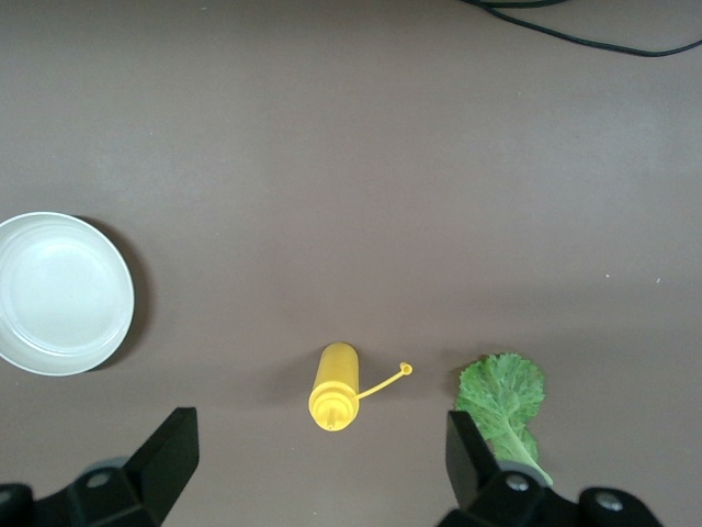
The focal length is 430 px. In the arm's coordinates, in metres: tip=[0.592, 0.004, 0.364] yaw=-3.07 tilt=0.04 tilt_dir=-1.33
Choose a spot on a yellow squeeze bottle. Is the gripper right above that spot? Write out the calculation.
Yellow squeeze bottle: at (333, 388)
Where the gripper would land: (344, 289)
Error right in the picture ≈ -0.007 m
Error up in the picture ≈ -0.074 m
Picture right, in the arm's axes = (cos(yaw), sin(yaw)) = (cos(-3.07), sin(-3.07)) = (-0.997, -0.072)
Picture up, in the arm's axes = (-sin(yaw), cos(yaw)) = (0.072, -0.997)
Move = error right × picture right + error up × picture up = -0.007 × (-0.997, -0.072) + (-0.074) × (0.072, -0.997) = (0.002, 0.074) m
Target = tip + move = (0.592, 0.004) + (0.002, 0.074) = (0.594, 0.078) m
Distance to move = √(0.002² + 0.074²) = 0.074 m
Lined up (within 0.02 m)? 0.074 ≥ 0.02, so no
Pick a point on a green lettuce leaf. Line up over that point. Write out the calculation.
Green lettuce leaf: at (502, 401)
Where the gripper would land: (344, 289)
Error right in the picture ≈ 0.195 m
Error up in the picture ≈ -0.138 m
Picture right, in the arm's axes = (cos(yaw), sin(yaw)) = (cos(-3.07), sin(-3.07)) = (-0.997, -0.072)
Picture up, in the arm's axes = (-sin(yaw), cos(yaw)) = (0.072, -0.997)
Move = error right × picture right + error up × picture up = 0.195 × (-0.997, -0.072) + (-0.138) × (0.072, -0.997) = (-0.204, 0.124) m
Target = tip + move = (0.592, 0.004) + (-0.204, 0.124) = (0.388, 0.128) m
Distance to move = √((-0.204)² + 0.124²) = 0.239 m
Lined up before moving (within 0.02 m)? 0.239 ≥ 0.02, so no
